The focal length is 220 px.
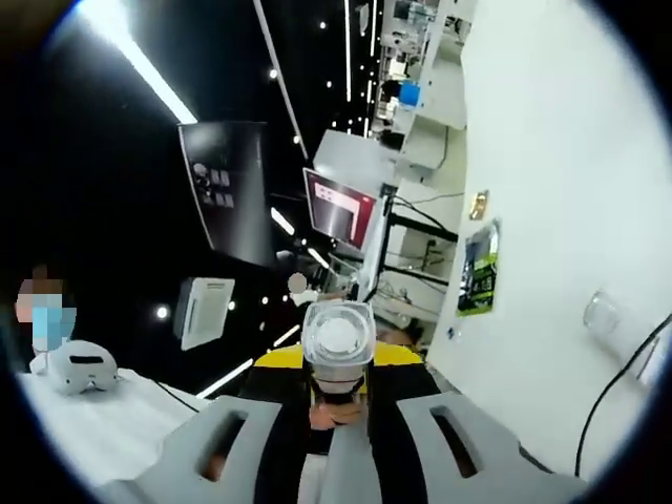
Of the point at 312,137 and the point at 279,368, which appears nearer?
the point at 279,368

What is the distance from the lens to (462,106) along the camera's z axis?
1.962 meters

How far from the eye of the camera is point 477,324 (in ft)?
0.907

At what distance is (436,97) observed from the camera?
6.586ft

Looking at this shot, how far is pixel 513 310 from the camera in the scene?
20.6cm

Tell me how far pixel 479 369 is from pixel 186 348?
9.637 ft

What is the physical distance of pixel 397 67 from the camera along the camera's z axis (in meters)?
3.860

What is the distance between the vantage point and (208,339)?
2499 mm

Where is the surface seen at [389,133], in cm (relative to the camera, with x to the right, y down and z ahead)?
(84.5, -187.1, 325.6)

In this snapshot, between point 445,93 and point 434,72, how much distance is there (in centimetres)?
29.8

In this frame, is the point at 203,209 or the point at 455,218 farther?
the point at 455,218

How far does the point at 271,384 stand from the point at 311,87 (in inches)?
185.22

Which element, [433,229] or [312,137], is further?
[312,137]

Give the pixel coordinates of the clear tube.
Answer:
[602,313]

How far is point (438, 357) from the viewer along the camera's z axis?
0.356 m

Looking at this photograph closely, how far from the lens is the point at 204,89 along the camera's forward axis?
1.559m

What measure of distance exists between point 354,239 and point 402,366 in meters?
0.731

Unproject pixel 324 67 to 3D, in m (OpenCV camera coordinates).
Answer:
(-0.265, -3.778, 3.539)
